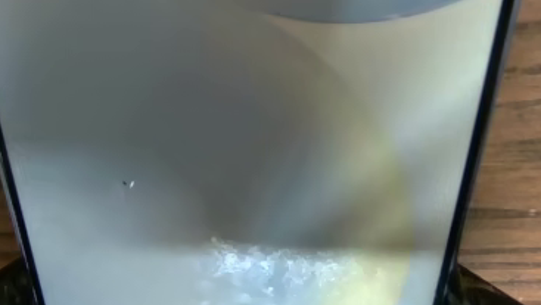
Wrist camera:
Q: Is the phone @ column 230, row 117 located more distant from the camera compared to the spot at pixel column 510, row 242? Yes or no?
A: No
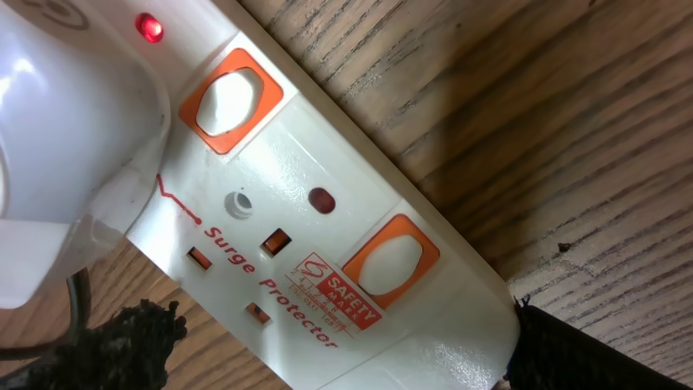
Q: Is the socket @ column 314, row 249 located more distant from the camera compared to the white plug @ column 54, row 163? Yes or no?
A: Yes
